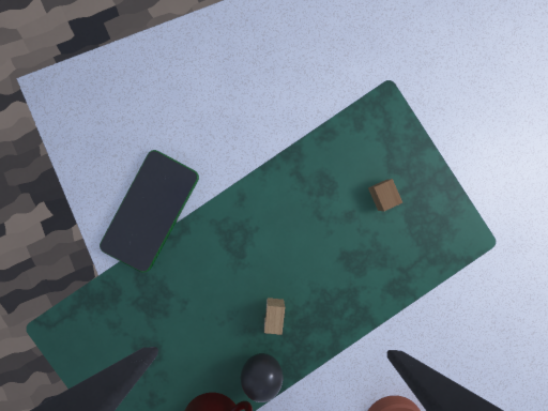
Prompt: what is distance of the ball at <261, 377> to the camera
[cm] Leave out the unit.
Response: 36.7

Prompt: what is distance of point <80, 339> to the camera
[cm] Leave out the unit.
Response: 41.2

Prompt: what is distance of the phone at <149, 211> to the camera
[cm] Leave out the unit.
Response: 40.1

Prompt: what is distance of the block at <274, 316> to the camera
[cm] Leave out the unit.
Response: 38.7

